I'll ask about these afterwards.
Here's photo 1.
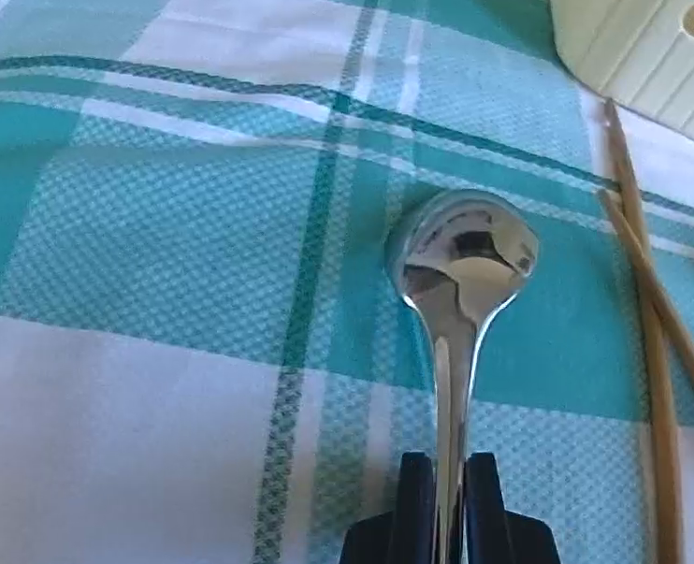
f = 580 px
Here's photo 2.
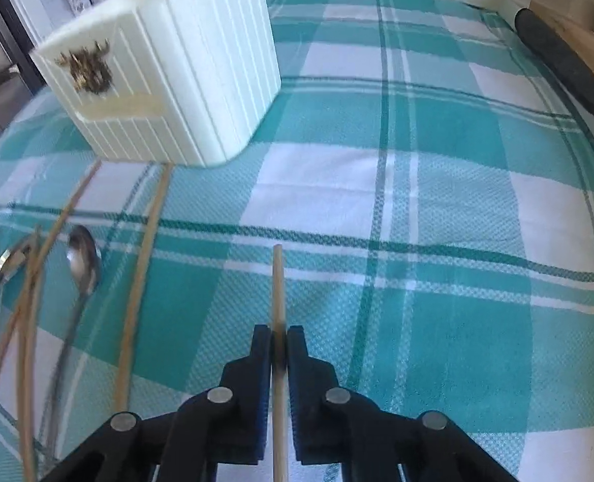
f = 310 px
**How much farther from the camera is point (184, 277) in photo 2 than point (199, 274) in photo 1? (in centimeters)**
2.7 centimetres

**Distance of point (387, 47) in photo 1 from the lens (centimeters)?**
21.4 centimetres

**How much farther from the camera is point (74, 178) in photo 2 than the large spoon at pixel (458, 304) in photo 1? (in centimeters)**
9.5 centimetres

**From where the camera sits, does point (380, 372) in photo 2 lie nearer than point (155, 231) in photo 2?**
Yes

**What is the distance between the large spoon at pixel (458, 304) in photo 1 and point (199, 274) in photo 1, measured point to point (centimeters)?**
6.5 centimetres

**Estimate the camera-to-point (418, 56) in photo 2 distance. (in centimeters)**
27.5 centimetres

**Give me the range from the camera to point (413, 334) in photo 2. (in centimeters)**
14.1 centimetres

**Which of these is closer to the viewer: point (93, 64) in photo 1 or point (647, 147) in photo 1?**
Point (93, 64) in photo 1

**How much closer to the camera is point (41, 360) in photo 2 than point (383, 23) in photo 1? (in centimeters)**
7.9 centimetres

